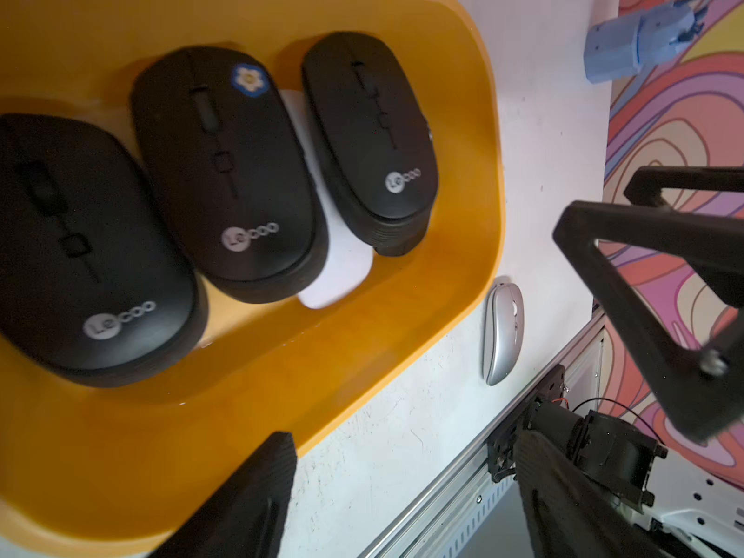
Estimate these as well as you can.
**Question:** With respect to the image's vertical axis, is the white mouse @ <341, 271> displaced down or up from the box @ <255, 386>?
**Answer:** up

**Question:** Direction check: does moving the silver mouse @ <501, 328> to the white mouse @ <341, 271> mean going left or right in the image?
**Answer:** left

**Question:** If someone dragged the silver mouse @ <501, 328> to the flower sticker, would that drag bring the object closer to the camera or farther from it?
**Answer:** closer

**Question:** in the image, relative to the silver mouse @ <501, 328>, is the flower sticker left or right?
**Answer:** left

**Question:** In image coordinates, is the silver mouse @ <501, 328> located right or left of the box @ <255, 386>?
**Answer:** right

